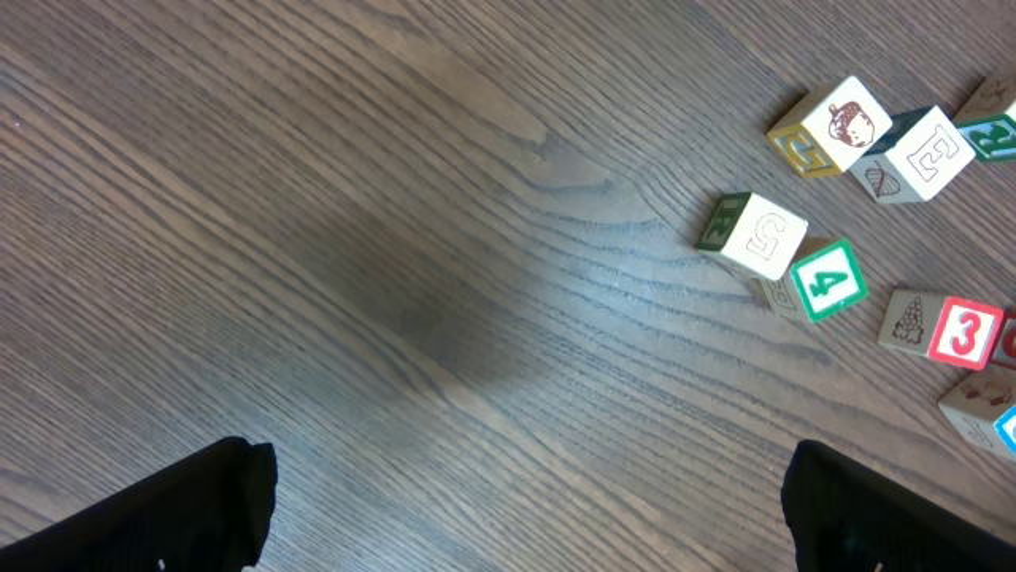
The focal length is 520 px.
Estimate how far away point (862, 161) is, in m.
0.241
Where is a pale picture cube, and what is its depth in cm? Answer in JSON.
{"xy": [915, 159], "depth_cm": 22.5}
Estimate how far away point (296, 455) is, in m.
0.255
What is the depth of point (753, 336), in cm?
26.2
